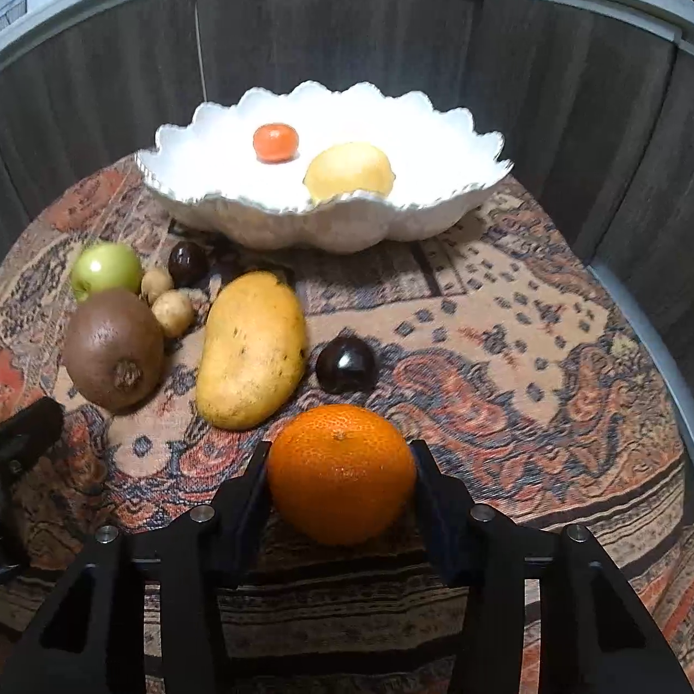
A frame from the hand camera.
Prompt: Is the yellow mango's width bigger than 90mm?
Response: no

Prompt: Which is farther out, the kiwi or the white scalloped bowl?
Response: white scalloped bowl

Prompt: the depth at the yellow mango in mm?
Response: 133

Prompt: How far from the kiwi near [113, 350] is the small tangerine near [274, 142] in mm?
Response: 241

